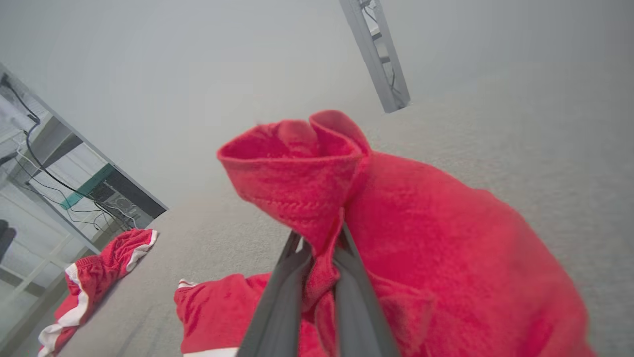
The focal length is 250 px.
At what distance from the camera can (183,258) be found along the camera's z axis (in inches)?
12.91

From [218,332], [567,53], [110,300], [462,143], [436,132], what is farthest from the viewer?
[567,53]

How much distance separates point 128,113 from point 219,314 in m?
0.853

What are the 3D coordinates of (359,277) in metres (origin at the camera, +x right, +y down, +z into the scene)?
(0.012, 0.028, 0.069)

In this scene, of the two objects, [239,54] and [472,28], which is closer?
[472,28]

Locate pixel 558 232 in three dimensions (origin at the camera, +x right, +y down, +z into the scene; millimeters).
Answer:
(132, 29, 128)

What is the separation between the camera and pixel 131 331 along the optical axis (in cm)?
27.1

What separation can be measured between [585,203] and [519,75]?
0.654 ft

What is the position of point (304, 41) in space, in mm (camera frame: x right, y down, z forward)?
(-28, -313, 591)

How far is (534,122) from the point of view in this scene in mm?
199

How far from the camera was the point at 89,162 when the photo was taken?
2.076m

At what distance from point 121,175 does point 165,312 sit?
4.509ft

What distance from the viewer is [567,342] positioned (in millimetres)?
84

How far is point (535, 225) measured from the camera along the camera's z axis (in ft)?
0.450

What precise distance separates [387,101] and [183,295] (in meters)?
0.608

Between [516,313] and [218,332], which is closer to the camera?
[516,313]

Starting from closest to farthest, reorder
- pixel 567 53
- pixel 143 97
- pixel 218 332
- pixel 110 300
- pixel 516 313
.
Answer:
pixel 516 313 → pixel 218 332 → pixel 110 300 → pixel 567 53 → pixel 143 97

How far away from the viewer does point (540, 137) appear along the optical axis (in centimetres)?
18.4

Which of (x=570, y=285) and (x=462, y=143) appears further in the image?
(x=462, y=143)

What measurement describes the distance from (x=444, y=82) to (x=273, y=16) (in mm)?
419

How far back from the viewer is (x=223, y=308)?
180 millimetres

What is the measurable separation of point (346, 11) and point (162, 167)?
31.08 inches

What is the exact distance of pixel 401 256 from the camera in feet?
0.416
